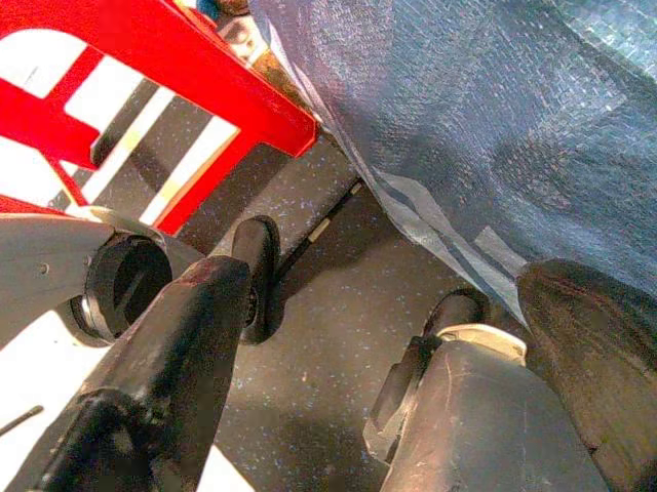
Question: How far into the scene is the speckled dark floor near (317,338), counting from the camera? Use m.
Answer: 0.653

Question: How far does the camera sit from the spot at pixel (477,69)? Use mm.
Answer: 140

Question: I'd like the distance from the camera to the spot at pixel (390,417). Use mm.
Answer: 226

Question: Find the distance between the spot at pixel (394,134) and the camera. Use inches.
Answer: 8.8

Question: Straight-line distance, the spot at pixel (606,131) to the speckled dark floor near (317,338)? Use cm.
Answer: 57.8

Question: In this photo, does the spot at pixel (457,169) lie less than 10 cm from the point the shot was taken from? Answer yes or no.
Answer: no

